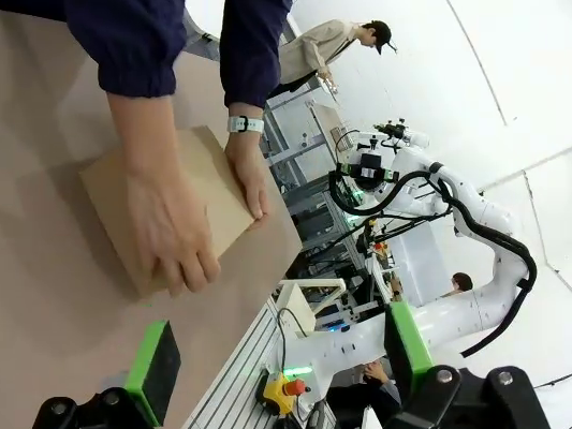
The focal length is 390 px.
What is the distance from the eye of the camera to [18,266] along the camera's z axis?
0.32 m

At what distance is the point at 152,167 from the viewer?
0.38 metres

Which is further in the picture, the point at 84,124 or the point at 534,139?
the point at 534,139

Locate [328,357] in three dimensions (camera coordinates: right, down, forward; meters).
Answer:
(0.112, 0.367, 0.949)

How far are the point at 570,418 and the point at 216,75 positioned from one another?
292.9cm

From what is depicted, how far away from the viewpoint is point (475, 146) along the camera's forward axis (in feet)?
12.83

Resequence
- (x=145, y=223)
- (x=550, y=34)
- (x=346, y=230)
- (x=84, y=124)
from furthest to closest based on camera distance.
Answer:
1. (x=550, y=34)
2. (x=346, y=230)
3. (x=84, y=124)
4. (x=145, y=223)

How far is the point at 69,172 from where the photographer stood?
42.6 cm

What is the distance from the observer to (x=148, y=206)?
396 mm

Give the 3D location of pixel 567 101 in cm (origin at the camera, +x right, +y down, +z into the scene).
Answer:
(313.0, -123.6, 339.2)

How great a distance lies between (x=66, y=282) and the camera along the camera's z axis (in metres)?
0.37

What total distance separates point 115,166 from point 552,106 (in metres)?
4.52

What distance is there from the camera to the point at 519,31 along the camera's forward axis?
3.36m

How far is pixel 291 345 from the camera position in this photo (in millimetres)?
1022

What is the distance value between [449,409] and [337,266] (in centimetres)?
274.5

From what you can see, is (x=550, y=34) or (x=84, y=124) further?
(x=550, y=34)

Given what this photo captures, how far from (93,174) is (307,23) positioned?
420.9cm

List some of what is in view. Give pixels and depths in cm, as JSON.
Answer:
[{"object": "yellow emergency-stop box", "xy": [286, 389], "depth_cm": 85.5}]
